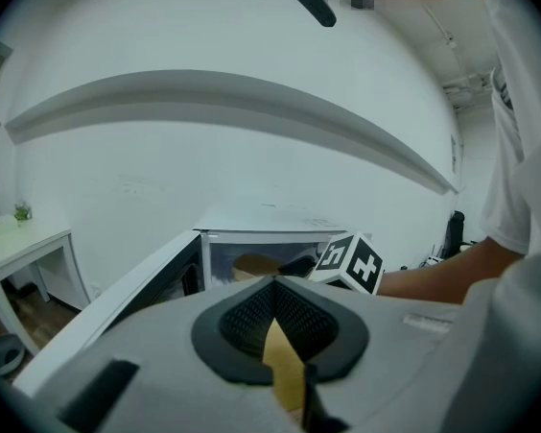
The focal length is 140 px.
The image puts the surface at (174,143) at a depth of 0.533 metres.
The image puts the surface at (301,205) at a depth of 0.741 metres.
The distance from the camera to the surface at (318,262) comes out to 0.200 metres.
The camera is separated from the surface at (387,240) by 1.026 metres.
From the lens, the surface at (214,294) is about 0.078 metres away.
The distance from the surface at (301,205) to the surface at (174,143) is 0.687 metres.
